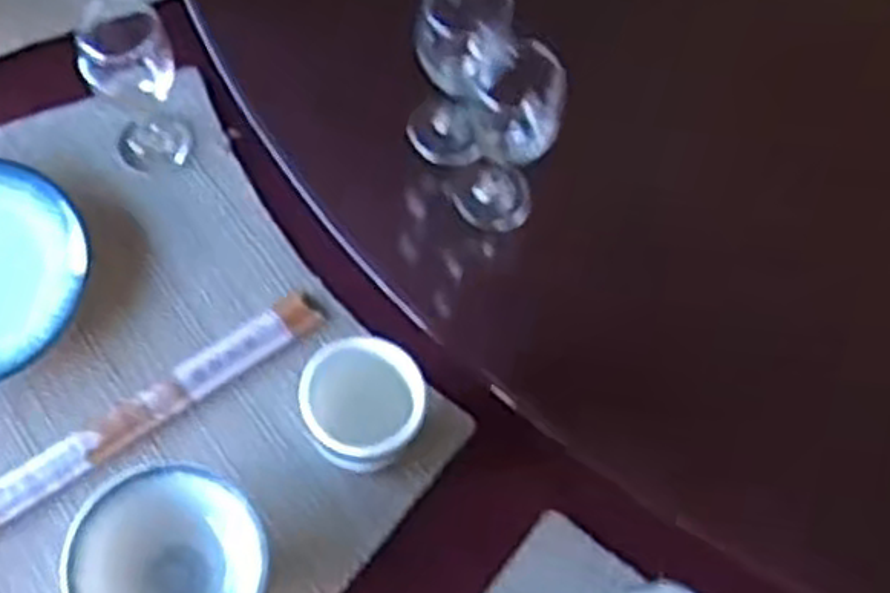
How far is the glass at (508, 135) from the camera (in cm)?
69.4
